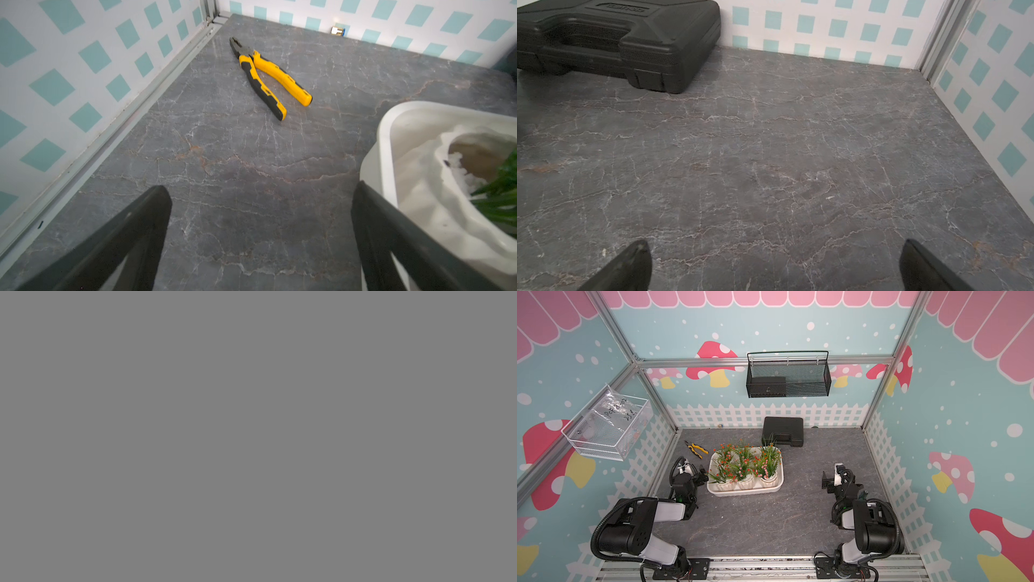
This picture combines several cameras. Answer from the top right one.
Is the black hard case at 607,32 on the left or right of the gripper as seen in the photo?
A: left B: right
A
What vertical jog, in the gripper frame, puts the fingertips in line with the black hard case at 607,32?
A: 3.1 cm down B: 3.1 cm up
B
